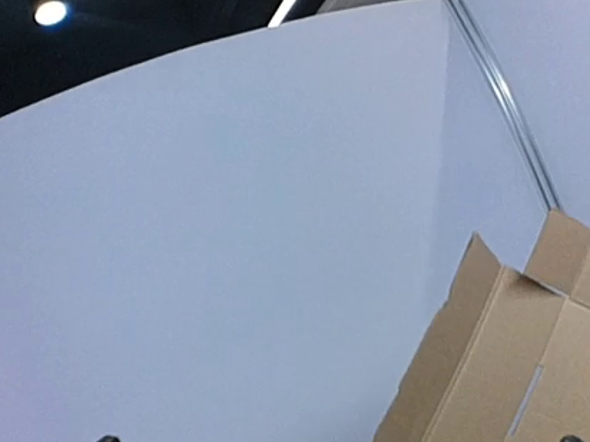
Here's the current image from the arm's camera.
The distance between the lens and the surface at (x=566, y=412) is 306 mm.
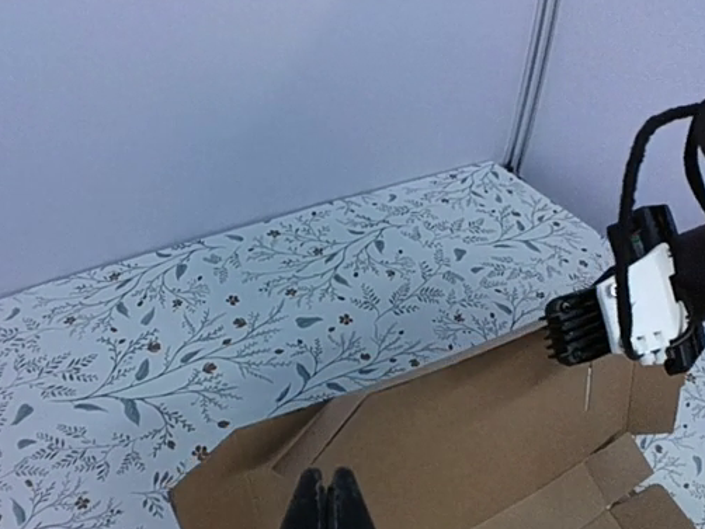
The distance between the lens and the surface at (x=266, y=93) is 593 mm.
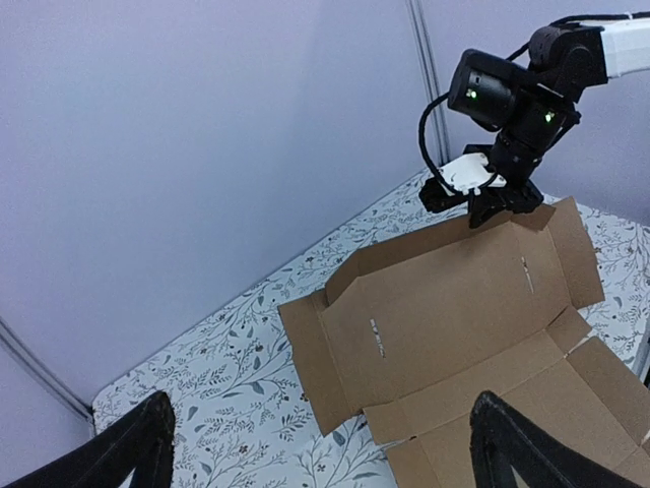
The distance between the lens and the surface at (x=485, y=378) is 427 mm.
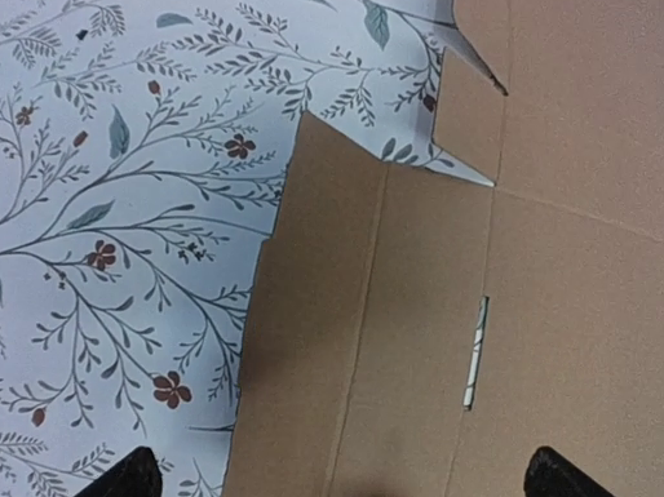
The distance between the lens and the surface at (x=264, y=333) is 164 mm.
